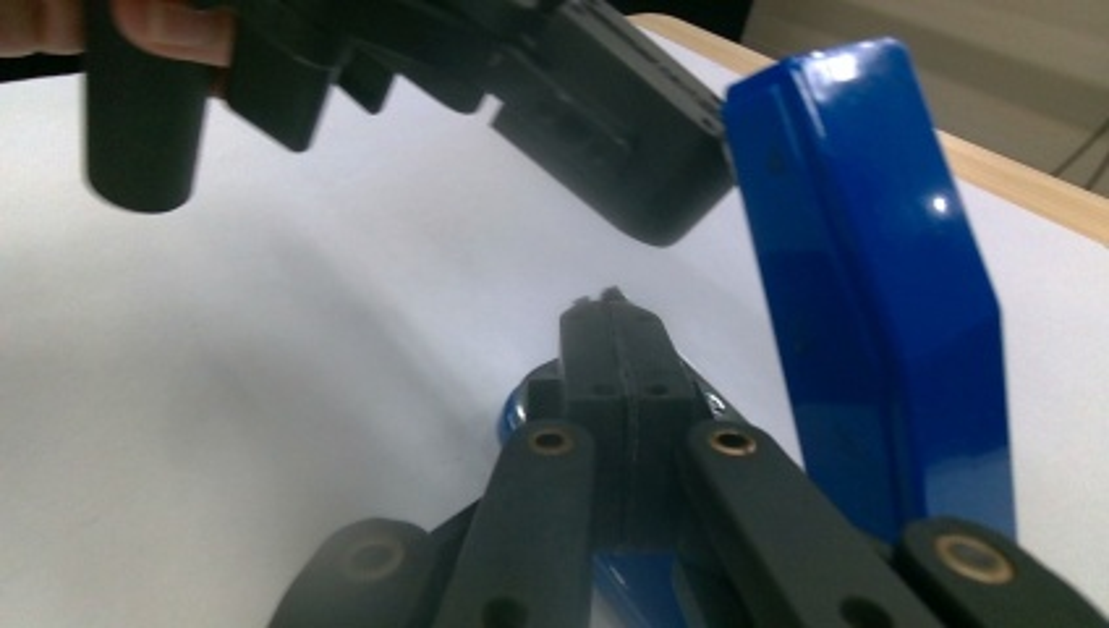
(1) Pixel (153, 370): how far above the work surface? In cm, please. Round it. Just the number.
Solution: 0
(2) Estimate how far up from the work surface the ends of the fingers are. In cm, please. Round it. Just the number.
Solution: 6
